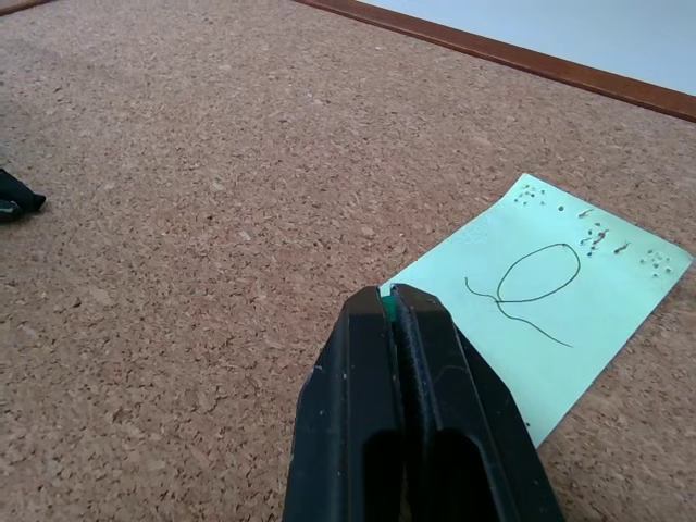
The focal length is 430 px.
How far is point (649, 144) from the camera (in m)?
0.156
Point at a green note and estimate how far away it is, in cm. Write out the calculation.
Location: (547, 282)
Endpoints: (478, 217), (615, 353)
Size in pixels = √((615 - 478)² + (353 - 217)²) = 193 px
Physical size ≈ 5.2 cm
Distance = focal length × physical size / size in pixels = 430 × 5.2 / 193 = 11.6 cm
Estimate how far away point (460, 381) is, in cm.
6.6
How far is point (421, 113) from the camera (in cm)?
17.0
